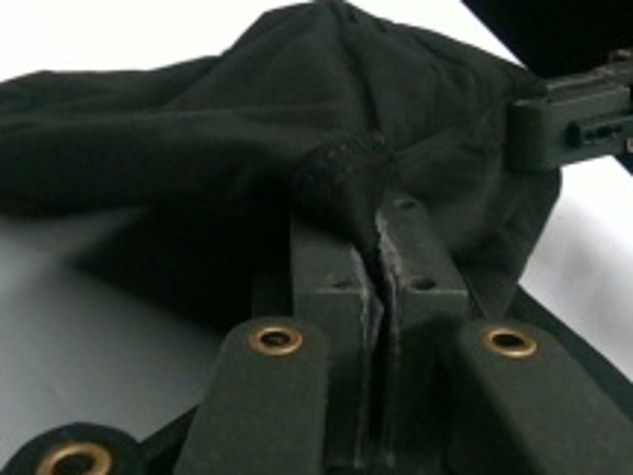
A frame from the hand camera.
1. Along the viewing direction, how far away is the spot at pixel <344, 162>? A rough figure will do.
Close to 0.10 meters.
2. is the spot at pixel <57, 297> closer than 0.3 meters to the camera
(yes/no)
Yes
